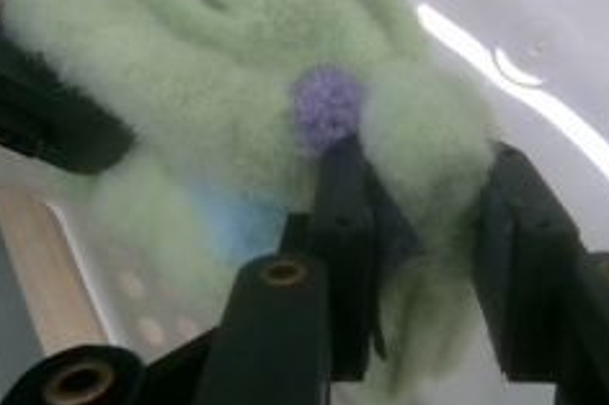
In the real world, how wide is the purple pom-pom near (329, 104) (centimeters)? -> 1.3 cm
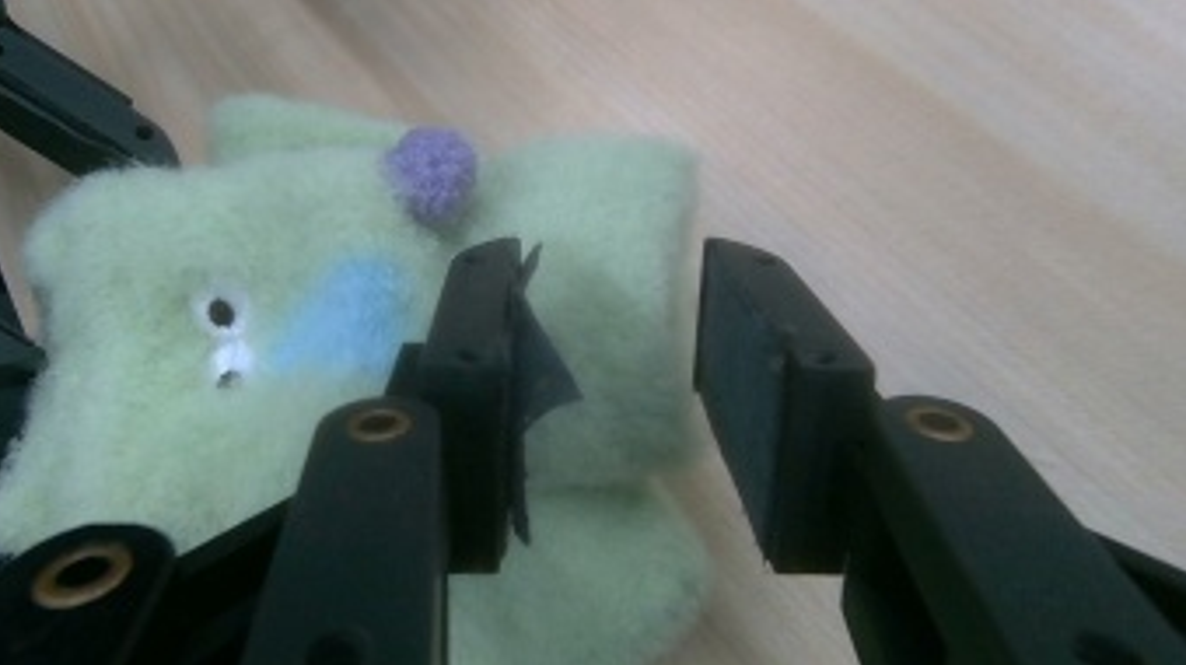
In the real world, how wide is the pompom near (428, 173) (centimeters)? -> 1.1 cm
